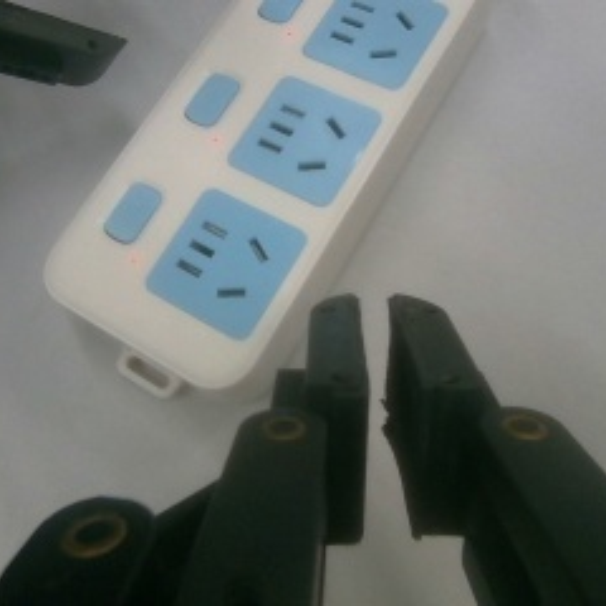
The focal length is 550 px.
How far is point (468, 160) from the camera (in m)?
0.180
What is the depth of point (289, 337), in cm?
15.1
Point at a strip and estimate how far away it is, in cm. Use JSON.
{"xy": [167, 162], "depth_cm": 15.9}
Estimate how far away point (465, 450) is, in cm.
7.5
